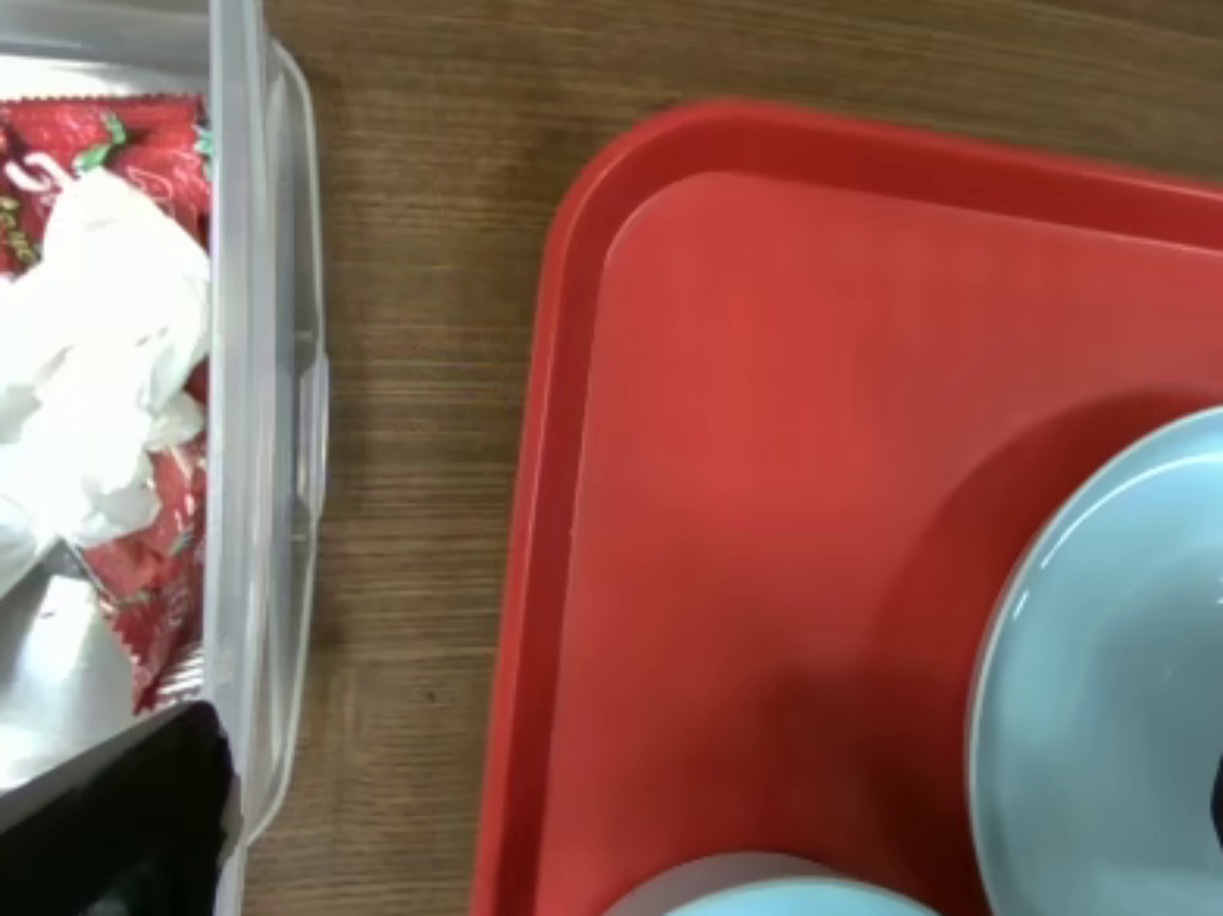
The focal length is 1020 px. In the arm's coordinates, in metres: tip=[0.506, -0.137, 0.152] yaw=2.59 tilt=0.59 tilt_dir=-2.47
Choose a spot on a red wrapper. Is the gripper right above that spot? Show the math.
Red wrapper: at (139, 139)
Going straight down, the gripper lands at: (584, 595)
Gap right in the image ≈ -0.095 m
Gap up in the image ≈ 0.095 m
Image right, in the arm's axes = (cos(yaw), sin(yaw)) = (cos(2.59), sin(2.59)) = (-0.852, 0.524)
Image up, in the arm's axes = (-sin(yaw), cos(yaw)) = (-0.524, -0.852)
Move = gap right × image right + gap up × image up = -0.095 × (-0.852, 0.524) + 0.095 × (-0.524, -0.852) = (0.031, -0.131) m
New position = tip + move = (0.506, -0.137) + (0.031, -0.131) = (0.537, -0.268) m
Distance to move = √(0.031² + (-0.131)²) = 0.135 m
Lined up (within 0.02 m)? 0.135 ≥ 0.02, so no
